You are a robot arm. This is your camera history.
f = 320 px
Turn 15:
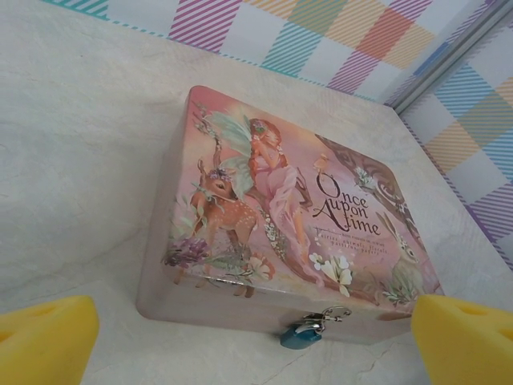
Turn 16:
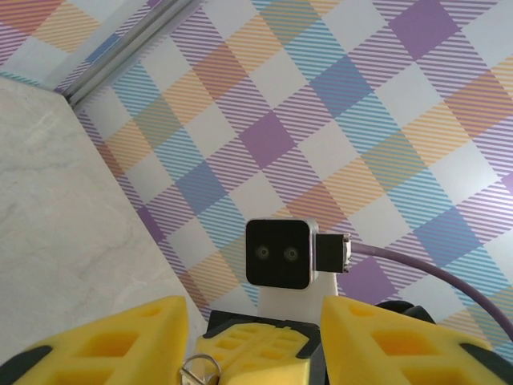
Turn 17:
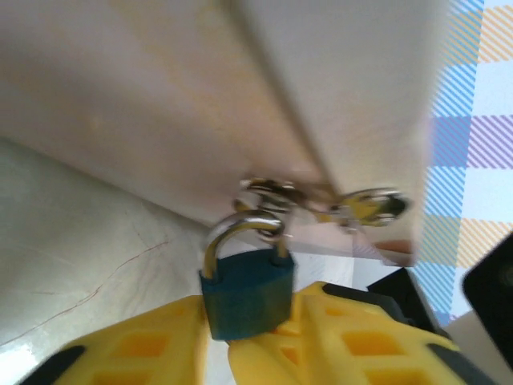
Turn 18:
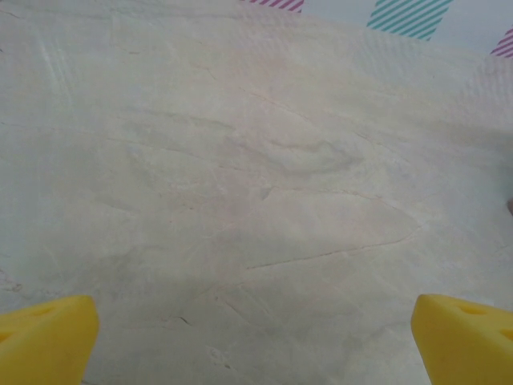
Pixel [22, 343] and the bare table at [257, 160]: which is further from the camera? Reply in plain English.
The bare table at [257, 160] is further.
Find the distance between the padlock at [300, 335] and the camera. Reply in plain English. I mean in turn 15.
Approximately 0.233 metres.
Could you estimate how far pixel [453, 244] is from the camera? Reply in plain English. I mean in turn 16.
It's about 0.588 metres away.
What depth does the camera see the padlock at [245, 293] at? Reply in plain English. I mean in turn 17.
About 0.082 metres from the camera.
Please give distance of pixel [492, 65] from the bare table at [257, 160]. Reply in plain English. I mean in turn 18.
Just about 0.355 metres.
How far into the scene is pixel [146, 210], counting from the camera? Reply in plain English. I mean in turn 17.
I'd say 0.128 metres.
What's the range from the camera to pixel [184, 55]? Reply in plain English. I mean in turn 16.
0.668 metres.
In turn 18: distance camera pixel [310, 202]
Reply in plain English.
About 0.200 metres.
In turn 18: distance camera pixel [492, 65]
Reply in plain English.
The depth is 0.376 metres.
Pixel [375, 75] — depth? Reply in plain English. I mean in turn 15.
Depth: 0.696 metres.
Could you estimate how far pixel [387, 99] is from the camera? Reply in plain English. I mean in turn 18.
Maybe 0.290 metres.
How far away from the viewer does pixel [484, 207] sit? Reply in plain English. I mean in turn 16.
That's 0.573 metres.
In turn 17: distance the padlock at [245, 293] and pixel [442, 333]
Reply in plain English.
I'd say 0.106 metres.
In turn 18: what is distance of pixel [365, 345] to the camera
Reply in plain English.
Roughly 0.152 metres from the viewpoint.
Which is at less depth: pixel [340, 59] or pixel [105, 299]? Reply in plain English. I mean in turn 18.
Going with pixel [105, 299].
